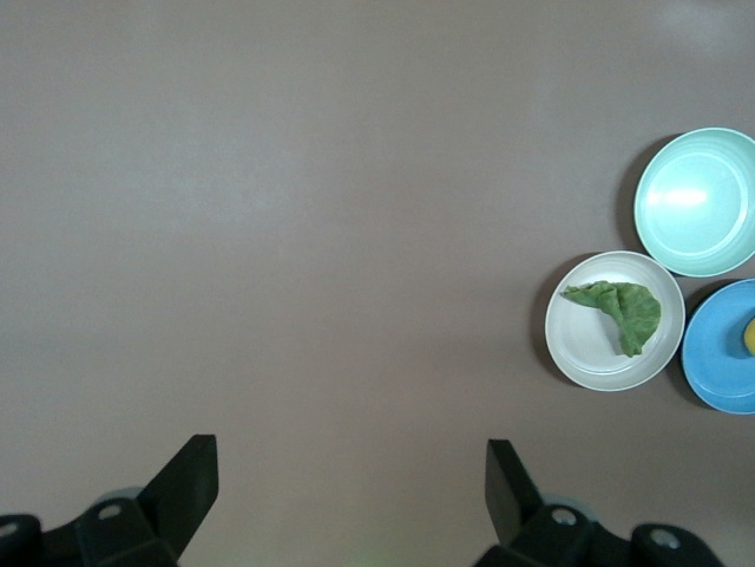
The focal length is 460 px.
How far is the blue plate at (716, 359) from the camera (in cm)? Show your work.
Actual size: about 17.3 cm
Edge pixels: (718, 291), (718, 409)
Size in the image = 409 - 291 = 118 px
Distance from the camera = focal length * actual size / size in the image = 460 * 17.3 / 118 = 67.4 cm
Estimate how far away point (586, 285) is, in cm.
63.8
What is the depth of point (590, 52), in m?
0.60
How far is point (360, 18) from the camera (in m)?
0.59
